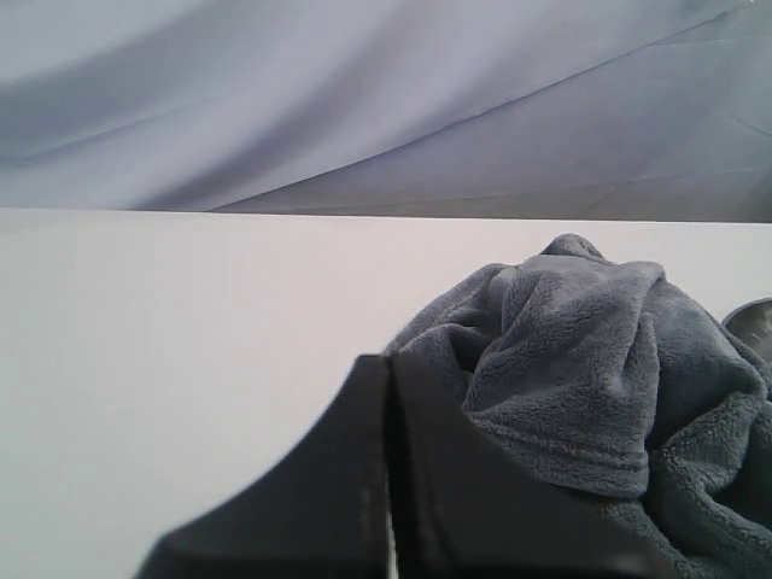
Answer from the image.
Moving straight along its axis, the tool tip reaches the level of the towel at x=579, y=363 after 16 centimetres.
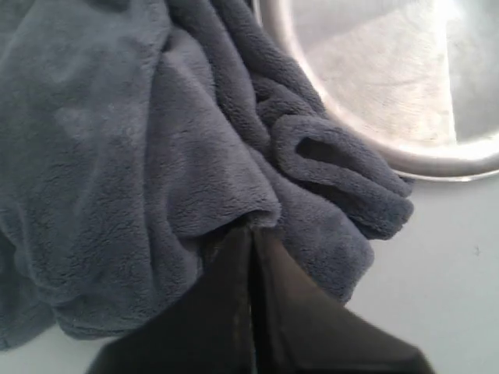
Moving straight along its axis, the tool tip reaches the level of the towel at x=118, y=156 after 8 centimetres.
